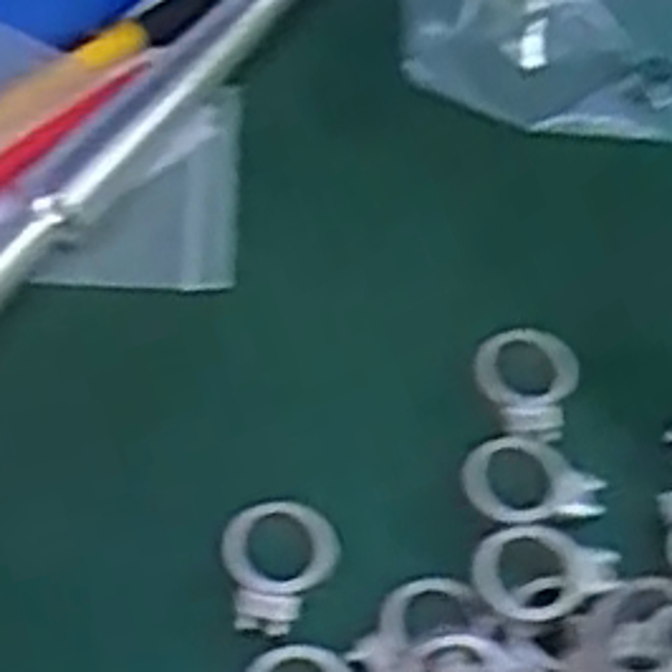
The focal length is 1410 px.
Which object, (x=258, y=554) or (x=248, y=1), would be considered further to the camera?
(x=248, y=1)

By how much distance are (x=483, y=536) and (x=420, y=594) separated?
0.069ft

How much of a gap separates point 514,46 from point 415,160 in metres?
0.053

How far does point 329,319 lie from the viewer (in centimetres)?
40.2

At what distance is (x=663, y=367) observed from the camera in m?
0.400

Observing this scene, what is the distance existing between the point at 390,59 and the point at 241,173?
62mm

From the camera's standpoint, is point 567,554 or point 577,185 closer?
point 567,554

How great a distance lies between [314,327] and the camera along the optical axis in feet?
1.319

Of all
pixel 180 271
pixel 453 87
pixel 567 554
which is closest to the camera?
pixel 567 554

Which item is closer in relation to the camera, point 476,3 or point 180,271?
point 180,271

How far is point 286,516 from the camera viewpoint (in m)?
0.349

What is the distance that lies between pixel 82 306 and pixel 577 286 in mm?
144

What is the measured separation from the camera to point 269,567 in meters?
0.343

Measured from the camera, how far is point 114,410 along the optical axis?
386mm

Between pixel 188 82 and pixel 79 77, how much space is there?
37mm

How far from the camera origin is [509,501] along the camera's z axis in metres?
0.358

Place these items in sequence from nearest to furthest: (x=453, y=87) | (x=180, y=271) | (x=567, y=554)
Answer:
(x=567, y=554) → (x=180, y=271) → (x=453, y=87)

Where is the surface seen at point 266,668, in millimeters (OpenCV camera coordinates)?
(-16, 79, 330)

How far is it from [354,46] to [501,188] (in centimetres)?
7.2

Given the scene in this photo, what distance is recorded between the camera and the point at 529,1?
45.6cm

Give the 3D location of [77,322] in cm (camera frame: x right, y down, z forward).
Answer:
(-7.4, -0.4, 40.4)

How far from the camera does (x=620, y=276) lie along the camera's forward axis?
16.52 inches

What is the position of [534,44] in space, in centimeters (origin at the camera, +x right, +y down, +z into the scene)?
(6.3, -9.3, 45.8)
